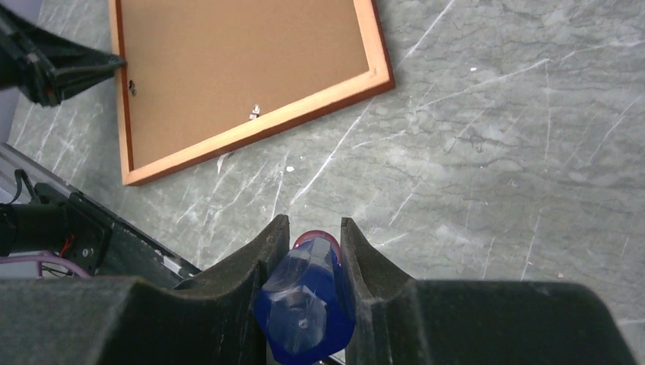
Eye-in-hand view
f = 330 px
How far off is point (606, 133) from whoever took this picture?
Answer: 20.4 centimetres
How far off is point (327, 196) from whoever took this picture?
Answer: 28.7 centimetres
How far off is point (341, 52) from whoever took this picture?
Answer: 28.1 centimetres
